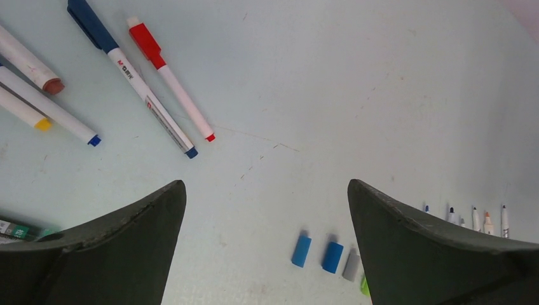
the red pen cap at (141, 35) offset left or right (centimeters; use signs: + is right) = -9.6
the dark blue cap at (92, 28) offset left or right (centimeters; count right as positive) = -12.6
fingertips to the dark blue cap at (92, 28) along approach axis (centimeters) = 11.2
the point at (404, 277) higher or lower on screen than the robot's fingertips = lower
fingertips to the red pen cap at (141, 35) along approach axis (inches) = 4.7
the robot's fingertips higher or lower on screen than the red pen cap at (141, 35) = lower
